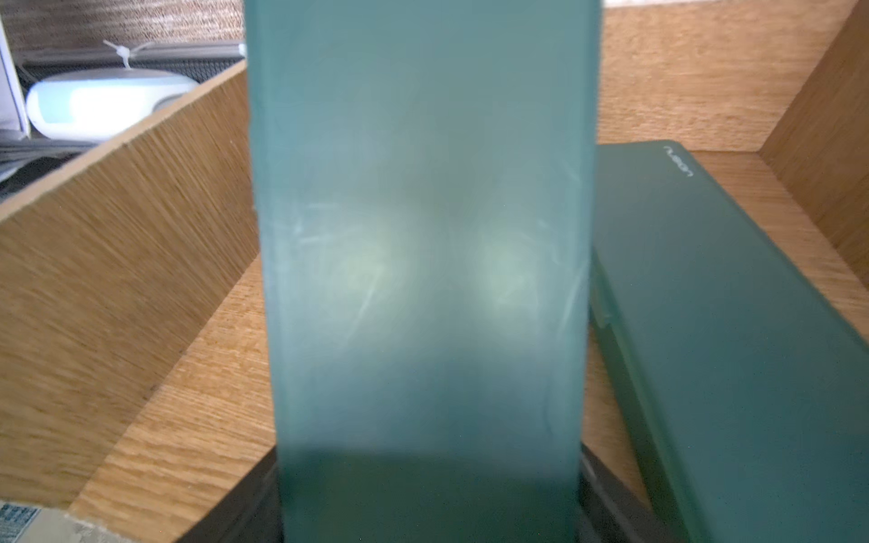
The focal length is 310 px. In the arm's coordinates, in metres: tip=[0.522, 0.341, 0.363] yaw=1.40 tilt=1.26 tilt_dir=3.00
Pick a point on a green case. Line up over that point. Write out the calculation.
Green case: at (737, 360)
Going straight down, the gripper lands at: (430, 444)
Offset right in the image ≈ 0.099 m
Offset up in the image ≈ 0.017 m
Image right, in the arm's axes = (cos(yaw), sin(yaw)) = (cos(1.40), sin(1.40)) = (0.170, 0.985)
Image up, in the arm's axes = (-sin(yaw), cos(yaw)) = (-0.985, 0.170)
Move = offset right × image right + offset up × image up = 0.099 × (0.170, 0.985) + 0.017 × (-0.985, 0.170) = (0.000, 0.100) m
New position = tip + move = (0.522, 0.341) + (0.000, 0.100) = (0.522, 0.441) m
Distance to move = √(0.000² + 0.100²) = 0.100 m
Lined up to begin with (within 0.02 m)? 0.100 ≥ 0.02, so no
